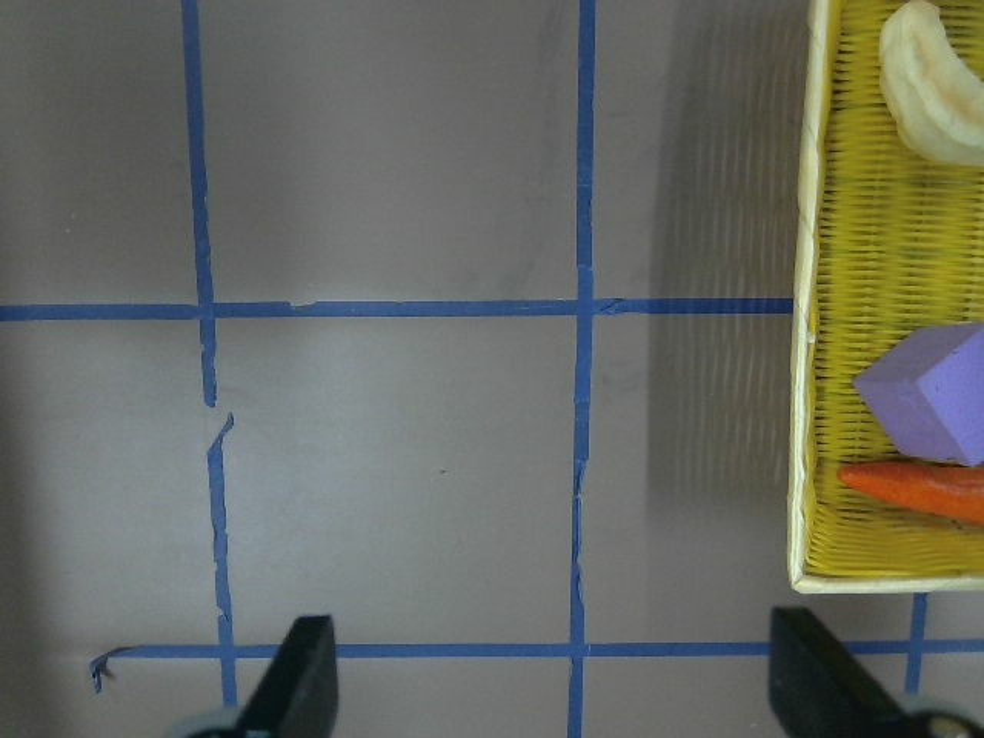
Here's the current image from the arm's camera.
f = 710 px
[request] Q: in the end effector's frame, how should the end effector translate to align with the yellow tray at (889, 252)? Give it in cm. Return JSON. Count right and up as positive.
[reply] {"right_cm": 23.2, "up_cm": 10.2}
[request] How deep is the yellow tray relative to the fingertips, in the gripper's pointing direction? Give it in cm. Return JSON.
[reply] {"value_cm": 30.0}
